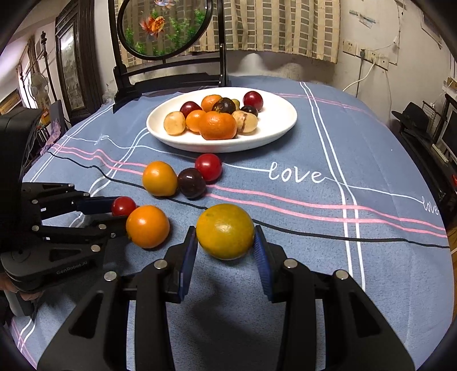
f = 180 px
After spinning the image half a turn, is the small orange near 146,226 on the left-hand side? Format: JSON
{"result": "no"}
Which of the small orange near 146,226 or the red tomato near 208,164 survives longer if the picture is cropped upward from its bottom? Format: JSON
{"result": "the red tomato"}
